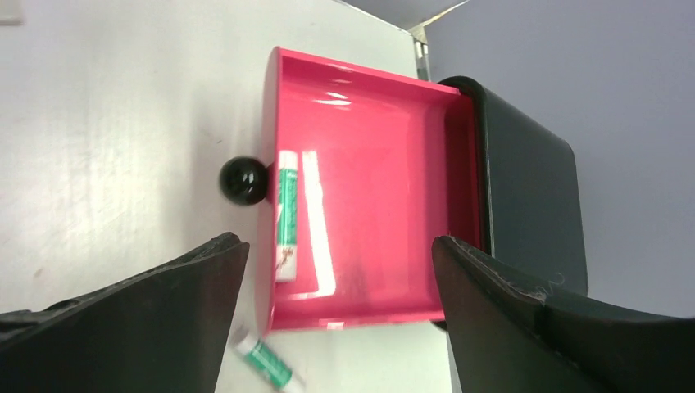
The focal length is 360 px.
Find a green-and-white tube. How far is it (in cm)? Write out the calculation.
Pixel: (288, 160)
Edges: (285, 280), (288, 151)
Size in pixels = sqrt((288 - 285)^2 + (280 - 151)^2) = 129 px
Physical size: about 8.0 cm
Depth = focal length * physical size / size in pixels = 360 * 8.0 / 129 = 22.3 cm
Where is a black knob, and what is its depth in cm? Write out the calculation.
Pixel: (244, 172)
Edges: (244, 156), (244, 205)
Size in pixels = 205 - 156 = 49 px
Physical size: about 2.8 cm
Depth = focal length * physical size / size in pixels = 360 * 2.8 / 49 = 20.6 cm
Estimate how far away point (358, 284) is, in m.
0.244
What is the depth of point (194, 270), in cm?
9.8
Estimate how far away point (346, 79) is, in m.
0.252
